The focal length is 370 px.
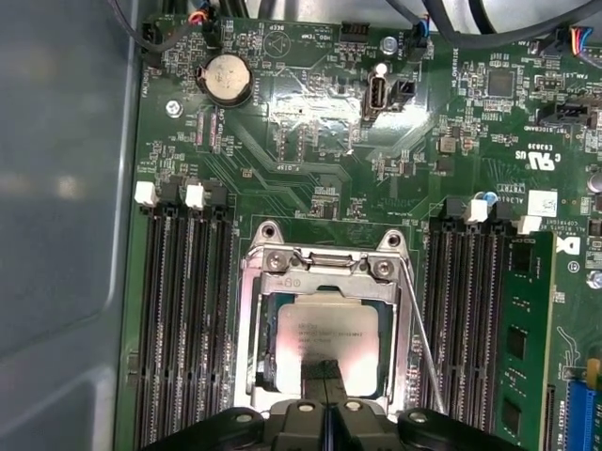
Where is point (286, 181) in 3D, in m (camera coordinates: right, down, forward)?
(-0.006, -0.021, 0.167)

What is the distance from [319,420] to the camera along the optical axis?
10.3 cm

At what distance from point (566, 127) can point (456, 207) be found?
2.84 inches

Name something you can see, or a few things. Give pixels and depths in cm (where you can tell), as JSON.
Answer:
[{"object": "silver cpu cover", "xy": [258, 309], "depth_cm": 16.3}, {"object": "thin wire locking lever", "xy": [426, 350]}, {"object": "coin battery", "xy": [224, 76], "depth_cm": 16.2}, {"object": "green memory stick", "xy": [522, 338], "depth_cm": 14.5}]

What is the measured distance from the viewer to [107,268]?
0.156 m

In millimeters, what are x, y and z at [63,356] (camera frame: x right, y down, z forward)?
(-83, 45, 129)

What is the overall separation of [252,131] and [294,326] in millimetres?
88

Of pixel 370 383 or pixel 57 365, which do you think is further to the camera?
pixel 370 383

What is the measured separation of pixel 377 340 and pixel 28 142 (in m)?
0.143

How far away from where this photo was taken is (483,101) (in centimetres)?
16.8

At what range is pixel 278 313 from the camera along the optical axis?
0.521ft

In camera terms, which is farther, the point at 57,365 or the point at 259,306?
the point at 259,306

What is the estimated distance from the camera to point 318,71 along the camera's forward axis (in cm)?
16.8

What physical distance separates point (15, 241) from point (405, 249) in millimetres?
141

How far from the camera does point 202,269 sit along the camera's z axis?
16.4 centimetres

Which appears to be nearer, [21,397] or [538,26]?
[21,397]

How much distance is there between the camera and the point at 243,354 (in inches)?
6.45

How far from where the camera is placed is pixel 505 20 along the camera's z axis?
0.180m
